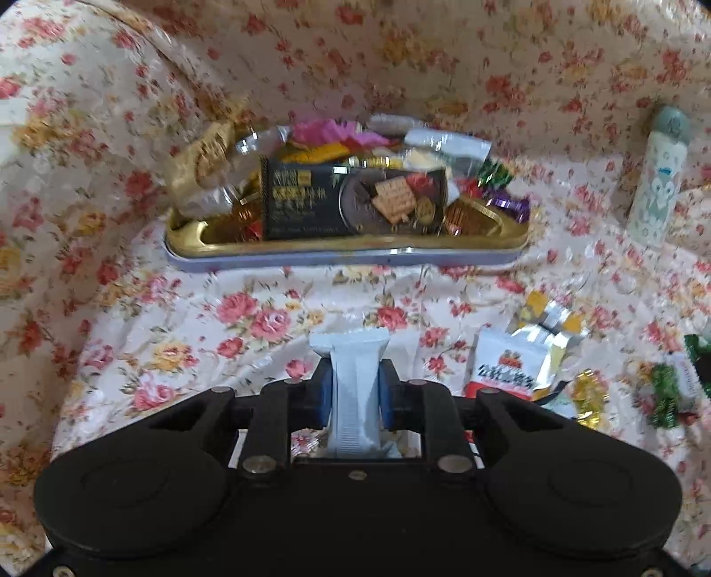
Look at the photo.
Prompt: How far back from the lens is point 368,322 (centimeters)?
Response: 21.6

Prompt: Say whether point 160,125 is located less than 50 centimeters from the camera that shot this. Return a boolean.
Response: True

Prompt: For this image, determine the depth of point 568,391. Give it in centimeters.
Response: 16.8

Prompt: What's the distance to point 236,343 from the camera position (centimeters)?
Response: 20.2

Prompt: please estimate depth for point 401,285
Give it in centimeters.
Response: 23.1

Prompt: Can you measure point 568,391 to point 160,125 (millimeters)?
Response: 393

